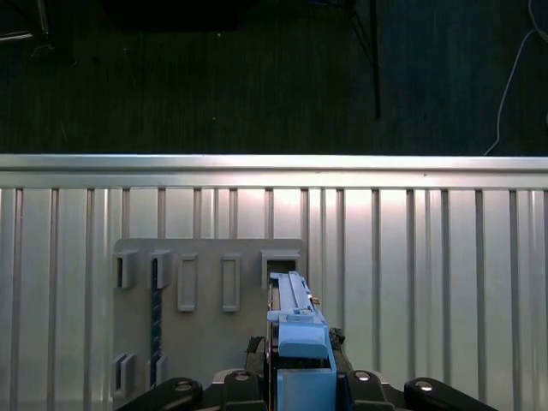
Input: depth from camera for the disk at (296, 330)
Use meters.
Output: 0.128m
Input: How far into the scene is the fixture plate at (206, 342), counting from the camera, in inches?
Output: 14.2in
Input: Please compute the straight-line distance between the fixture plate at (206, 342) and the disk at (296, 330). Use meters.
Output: 0.265m
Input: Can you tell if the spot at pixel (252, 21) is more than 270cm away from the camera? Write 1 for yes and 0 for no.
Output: 0
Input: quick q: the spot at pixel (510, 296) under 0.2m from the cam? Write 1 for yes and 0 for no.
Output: 0
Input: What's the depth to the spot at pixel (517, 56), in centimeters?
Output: 125.2cm
